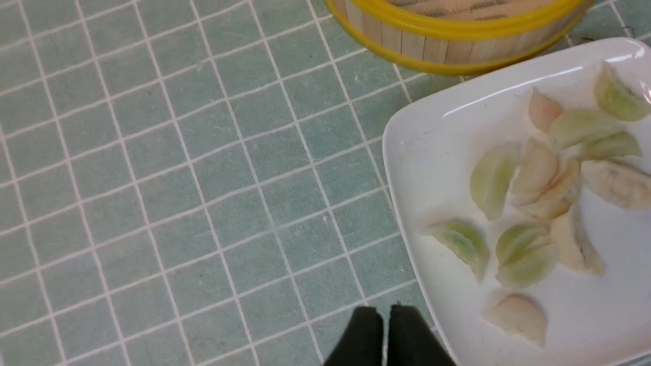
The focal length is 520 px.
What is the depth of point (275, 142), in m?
0.43
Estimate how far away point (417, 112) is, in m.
0.41
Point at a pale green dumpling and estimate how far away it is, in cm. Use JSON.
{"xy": [456, 233], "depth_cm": 38.0}
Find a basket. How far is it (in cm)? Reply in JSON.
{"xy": [443, 36], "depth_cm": 37.3}
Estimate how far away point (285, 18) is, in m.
0.45
